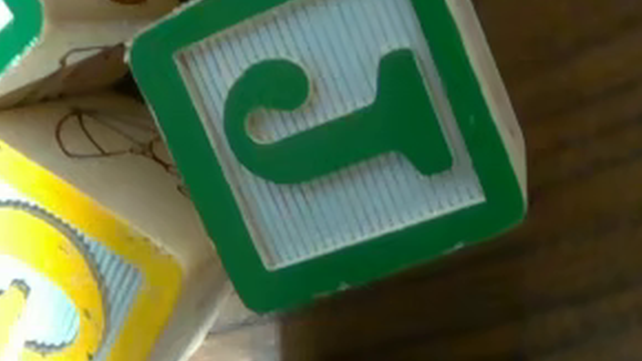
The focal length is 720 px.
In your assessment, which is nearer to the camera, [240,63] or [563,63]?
[240,63]

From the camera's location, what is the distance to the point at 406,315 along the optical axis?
10.0 cm

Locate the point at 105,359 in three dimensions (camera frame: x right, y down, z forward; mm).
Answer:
(-23, 19, 78)

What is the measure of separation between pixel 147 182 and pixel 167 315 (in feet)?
0.052

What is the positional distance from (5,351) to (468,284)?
57mm

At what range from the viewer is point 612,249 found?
0.091 meters

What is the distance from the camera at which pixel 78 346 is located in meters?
0.079

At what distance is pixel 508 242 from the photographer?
94 millimetres

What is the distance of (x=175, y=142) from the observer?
70 millimetres

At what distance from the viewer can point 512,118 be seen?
8.0 centimetres

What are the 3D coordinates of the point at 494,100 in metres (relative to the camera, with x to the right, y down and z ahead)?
(0.016, -0.007, 0.066)

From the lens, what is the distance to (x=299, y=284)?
0.229 ft

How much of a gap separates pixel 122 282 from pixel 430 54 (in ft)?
0.130

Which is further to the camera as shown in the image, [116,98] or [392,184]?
[116,98]

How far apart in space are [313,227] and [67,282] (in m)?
0.028

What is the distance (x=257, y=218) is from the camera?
70 mm

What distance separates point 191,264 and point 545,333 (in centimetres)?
5.0

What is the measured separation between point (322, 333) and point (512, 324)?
27 millimetres

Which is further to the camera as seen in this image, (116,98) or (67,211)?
(116,98)

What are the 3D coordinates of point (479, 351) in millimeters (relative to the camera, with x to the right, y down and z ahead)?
(22, 24, 99)

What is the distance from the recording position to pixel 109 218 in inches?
2.94
